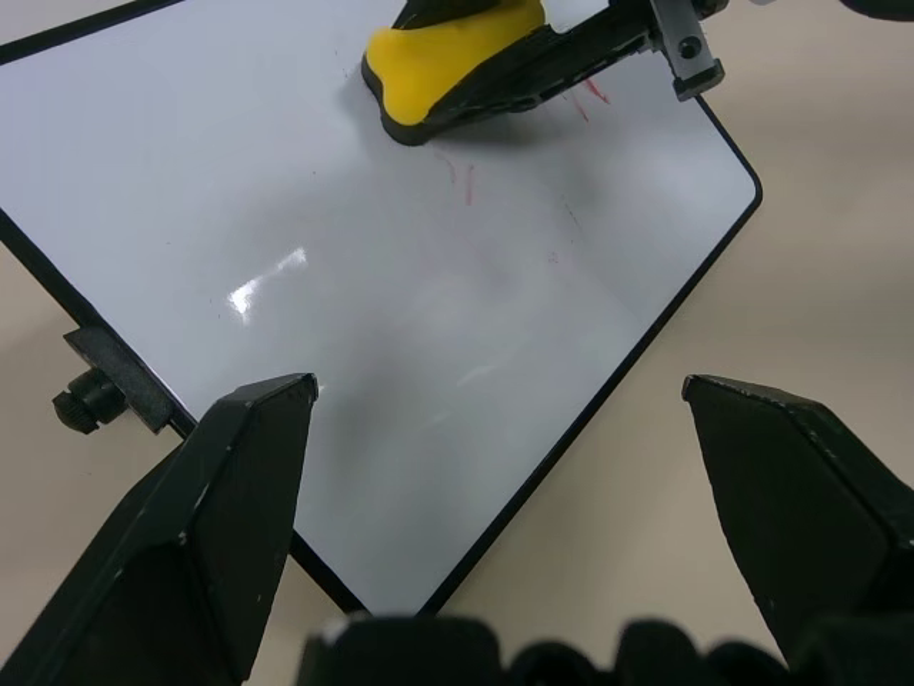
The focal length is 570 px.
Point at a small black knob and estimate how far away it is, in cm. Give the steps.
Pixel: (93, 400)
Edge pixels: (63, 422), (114, 384)
Size in the image = √((114 − 63)² + (422 − 384)²) = 64 px
Actual size ≈ 1.5 cm
Depth = focal length × actual size / size in the image = 570 × 1.5 / 64 = 13.4 cm
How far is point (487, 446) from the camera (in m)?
0.176
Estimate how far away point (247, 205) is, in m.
0.160
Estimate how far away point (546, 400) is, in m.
0.190
